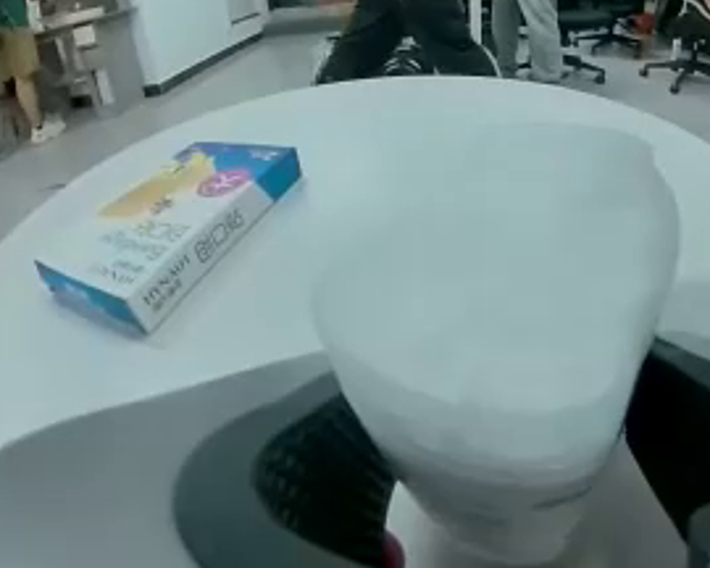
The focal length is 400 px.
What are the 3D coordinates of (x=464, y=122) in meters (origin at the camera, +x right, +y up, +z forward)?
(0.078, 0.121, 0.277)

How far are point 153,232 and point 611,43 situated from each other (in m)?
3.77

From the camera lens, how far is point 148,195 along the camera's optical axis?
0.738ft

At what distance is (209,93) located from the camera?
109.26 inches

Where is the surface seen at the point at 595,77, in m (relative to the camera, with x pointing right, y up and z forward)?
(1.488, 1.277, 1.963)

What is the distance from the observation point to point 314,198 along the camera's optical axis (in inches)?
9.24

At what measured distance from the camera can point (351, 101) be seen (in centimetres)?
35.1

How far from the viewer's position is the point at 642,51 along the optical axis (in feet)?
7.20

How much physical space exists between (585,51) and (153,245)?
11.361ft

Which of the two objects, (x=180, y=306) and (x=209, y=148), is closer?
(x=180, y=306)

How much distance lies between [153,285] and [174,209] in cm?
4.9

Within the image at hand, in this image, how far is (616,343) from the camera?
0.06 metres

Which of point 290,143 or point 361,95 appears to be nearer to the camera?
point 290,143

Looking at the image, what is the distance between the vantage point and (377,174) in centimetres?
24.1

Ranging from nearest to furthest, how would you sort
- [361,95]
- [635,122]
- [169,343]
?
[169,343] < [635,122] < [361,95]

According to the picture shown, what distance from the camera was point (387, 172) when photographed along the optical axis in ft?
0.79

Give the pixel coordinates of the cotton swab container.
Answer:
[493, 264]

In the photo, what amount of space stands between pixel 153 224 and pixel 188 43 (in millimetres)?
3808
